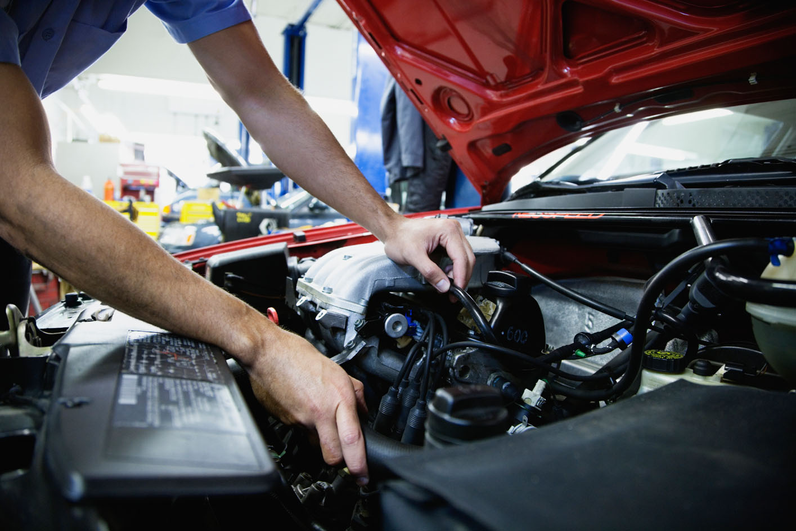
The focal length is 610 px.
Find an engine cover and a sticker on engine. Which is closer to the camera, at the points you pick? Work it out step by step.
Engine cover: pixel (366, 279), depth ≈ 100.9 cm
Sticker on engine: pixel (174, 404), depth ≈ 58.7 cm
Depths: 58.7 < 100.9
Answer: sticker on engine
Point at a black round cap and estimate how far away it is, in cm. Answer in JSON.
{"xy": [466, 414], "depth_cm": 55.9}
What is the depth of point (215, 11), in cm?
113.7
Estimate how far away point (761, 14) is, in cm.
91.7
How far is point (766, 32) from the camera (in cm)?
92.7
